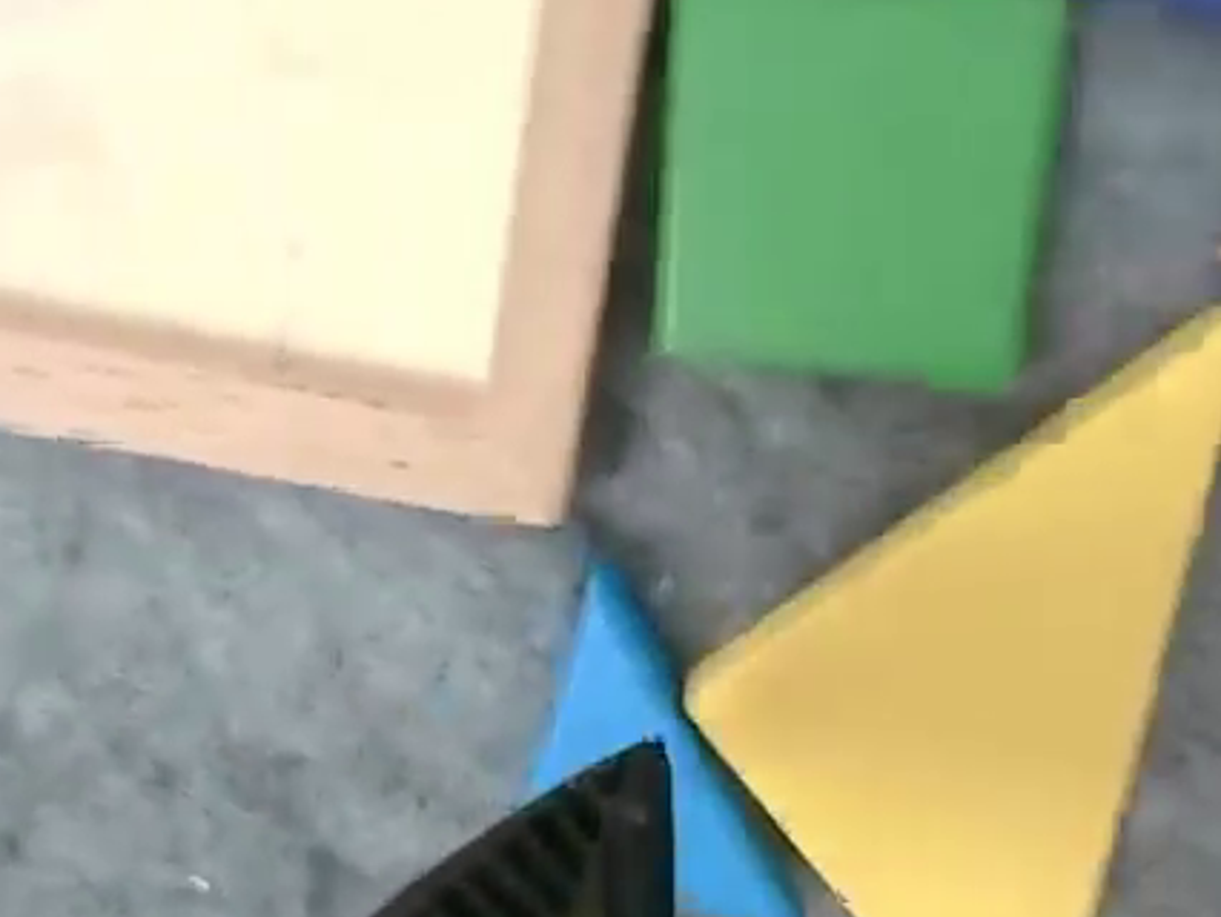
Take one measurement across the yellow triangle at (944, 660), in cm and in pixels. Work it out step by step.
Actual size ≈ 4.2 cm
Edges: (769, 612), (1151, 717)
Size in the image = √((1151 - 769)² + (717 - 612)²) = 396 px
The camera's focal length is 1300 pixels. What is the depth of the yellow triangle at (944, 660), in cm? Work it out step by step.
Depth = focal length × actual size / size in the image = 1300 × 4.2 / 396 = 13.8 cm
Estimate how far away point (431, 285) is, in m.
0.128
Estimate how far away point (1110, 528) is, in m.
0.132
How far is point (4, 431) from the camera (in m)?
0.136
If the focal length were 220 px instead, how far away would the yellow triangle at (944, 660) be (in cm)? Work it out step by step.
Depth = focal length × actual size / size in the image = 220 × 4.2 / 396 = 2.3 cm
